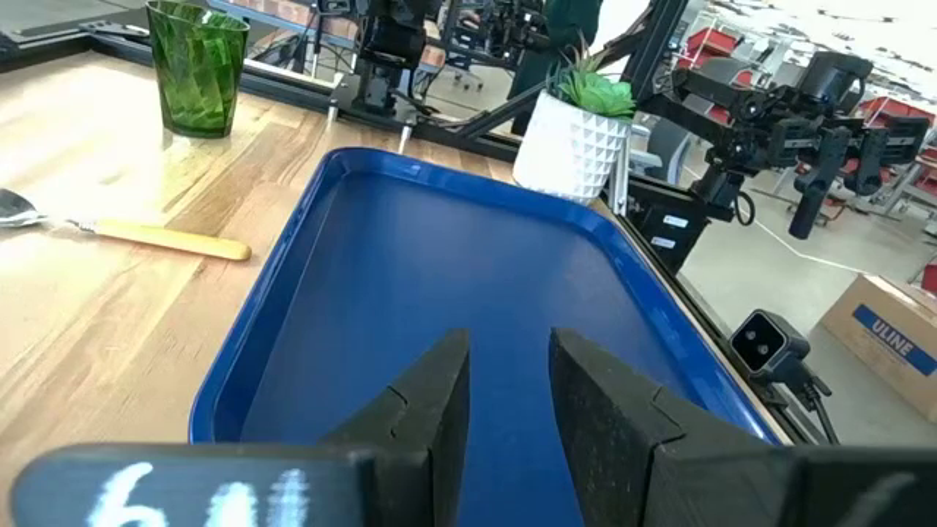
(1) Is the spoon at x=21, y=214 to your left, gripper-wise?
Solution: yes
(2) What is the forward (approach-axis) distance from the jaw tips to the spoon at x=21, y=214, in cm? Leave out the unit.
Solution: 20
